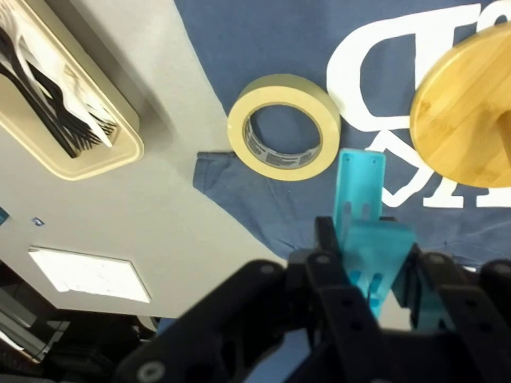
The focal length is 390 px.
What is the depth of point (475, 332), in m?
0.086
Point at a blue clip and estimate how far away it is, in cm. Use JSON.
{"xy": [376, 241], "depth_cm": 14.1}
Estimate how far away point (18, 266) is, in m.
0.808
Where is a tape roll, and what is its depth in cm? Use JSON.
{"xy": [277, 89], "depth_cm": 35.6}
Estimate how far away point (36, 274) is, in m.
0.819
